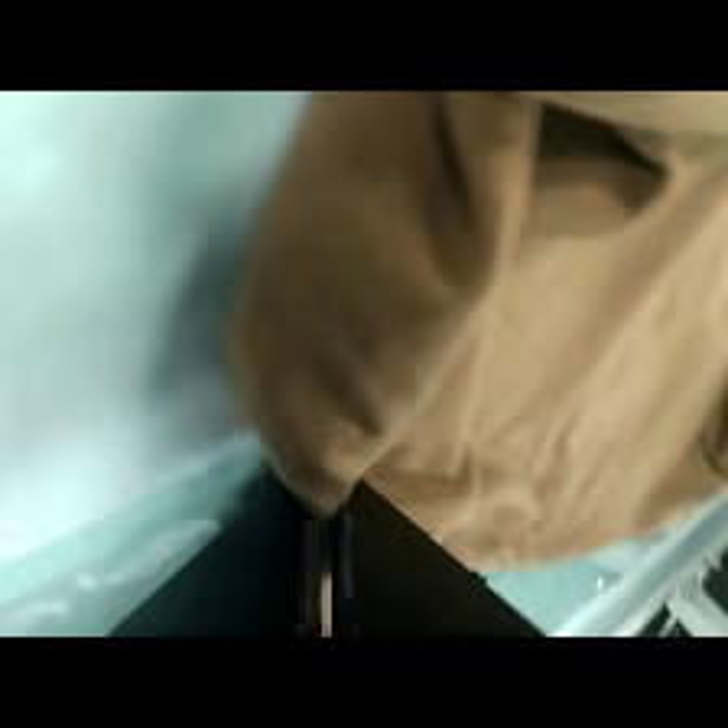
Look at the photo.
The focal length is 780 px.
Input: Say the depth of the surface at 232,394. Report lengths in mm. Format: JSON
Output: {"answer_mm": 157}
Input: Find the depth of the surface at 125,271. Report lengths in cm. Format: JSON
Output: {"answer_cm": 12.5}
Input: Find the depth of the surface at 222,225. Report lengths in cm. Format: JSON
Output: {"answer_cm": 13.2}
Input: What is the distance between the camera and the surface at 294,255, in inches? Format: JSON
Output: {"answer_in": 5.4}
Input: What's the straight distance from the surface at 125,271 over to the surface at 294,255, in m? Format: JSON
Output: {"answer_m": 0.029}
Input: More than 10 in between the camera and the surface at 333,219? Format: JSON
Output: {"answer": false}
